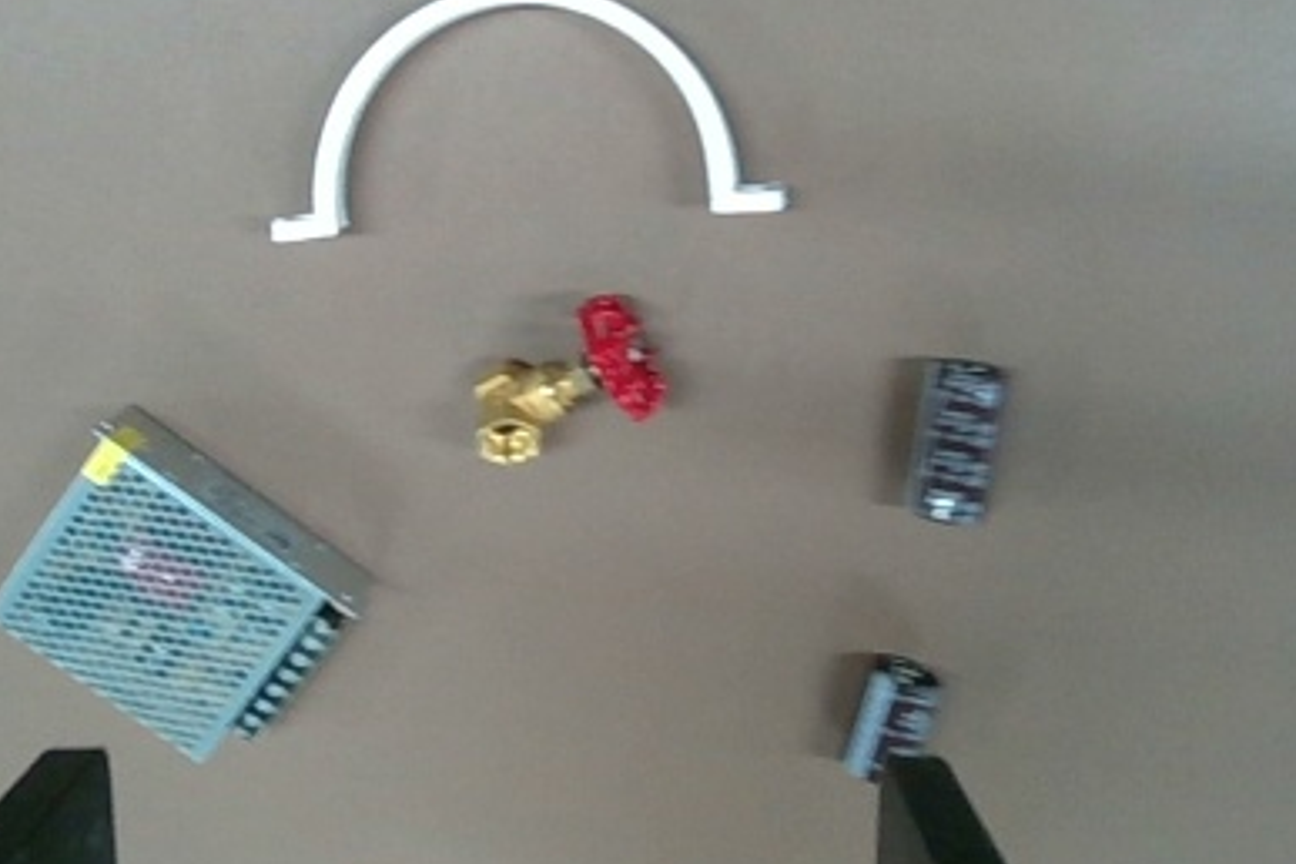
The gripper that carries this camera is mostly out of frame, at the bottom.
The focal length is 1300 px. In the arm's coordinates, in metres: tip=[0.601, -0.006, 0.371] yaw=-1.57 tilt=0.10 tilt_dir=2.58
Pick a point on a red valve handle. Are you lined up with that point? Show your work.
Red valve handle: pixel (621, 356)
Going straight down, the gripper lands at: (598, 345)
Error right in the picture ≈ 0.009 m
Error up in the picture ≈ -0.005 m
Picture right, in the arm's axes = (cos(yaw), sin(yaw)) = (cos(-1.57), sin(-1.57)) = (0.001, -1.000)
Picture up, in the arm's axes = (-sin(yaw), cos(yaw)) = (1.000, 0.001)
Move = error right · picture right + error up · picture up = 0.009 · (0.001, -1.000) + (-0.005) · (1.000, 0.001) = (-0.005, -0.009) m
New position = tip + move = (0.601, -0.006) + (-0.005, -0.009) = (0.596, -0.015) m
Length of the move = √((-0.005)² + (-0.009)²) = 0.010 m
Lined up (within 0.02 m)? 0.010 < 0.02, so yes
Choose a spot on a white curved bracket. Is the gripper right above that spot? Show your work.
White curved bracket: pixel (735, 195)
Going straight down, the gripper lands at: (598, 345)
Error right in the picture ≈ 0.053 m
Error up in the picture ≈ 0.054 m
Picture right, in the arm's axes = (cos(yaw), sin(yaw)) = (cos(-1.57), sin(-1.57)) = (0.001, -1.000)
Picture up, in the arm's axes = (-sin(yaw), cos(yaw)) = (1.000, 0.001)
Move = error right · picture right + error up · picture up = 0.053 · (0.001, -1.000) + 0.054 · (1.000, 0.001) = (0.054, -0.053) m
New position = tip + move = (0.601, -0.006) + (0.054, -0.053) = (0.655, -0.059) m
Length of the move = √(0.054² + (-0.053)²) = 0.076 m
Lined up (within 0.02 m)? 0.076 ≥ 0.02, so no
